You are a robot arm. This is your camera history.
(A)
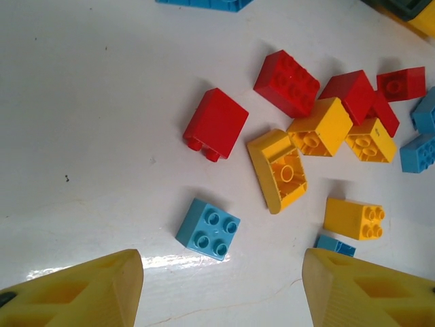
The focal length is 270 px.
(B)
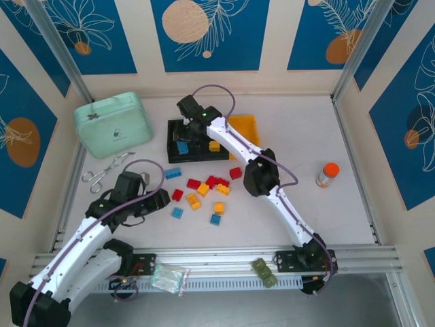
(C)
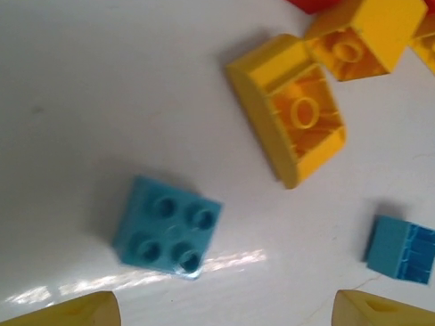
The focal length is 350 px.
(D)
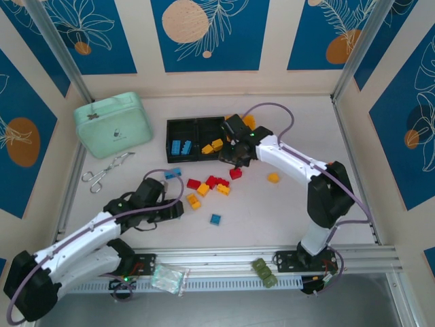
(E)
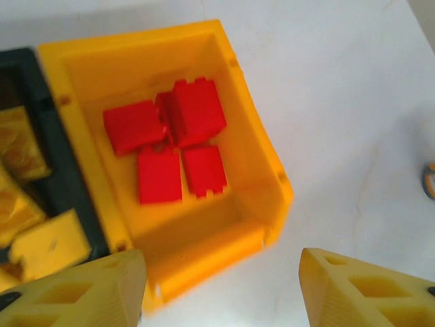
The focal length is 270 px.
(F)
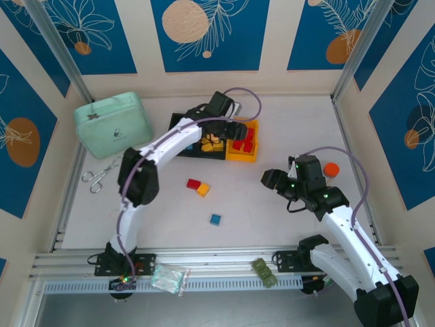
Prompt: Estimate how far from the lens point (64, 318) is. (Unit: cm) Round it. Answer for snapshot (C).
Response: Approximately 7 cm.

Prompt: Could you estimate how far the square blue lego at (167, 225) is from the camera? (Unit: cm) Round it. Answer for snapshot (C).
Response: Approximately 13 cm.

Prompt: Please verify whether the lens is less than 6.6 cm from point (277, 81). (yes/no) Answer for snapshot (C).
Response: No.

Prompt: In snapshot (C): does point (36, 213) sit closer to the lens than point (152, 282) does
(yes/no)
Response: Yes.

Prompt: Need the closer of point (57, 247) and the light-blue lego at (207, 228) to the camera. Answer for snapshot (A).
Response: Point (57, 247).

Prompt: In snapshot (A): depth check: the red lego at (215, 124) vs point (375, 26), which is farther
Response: Point (375, 26).

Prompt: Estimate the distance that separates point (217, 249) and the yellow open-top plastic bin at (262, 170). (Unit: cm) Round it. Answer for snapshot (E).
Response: Approximately 7 cm.

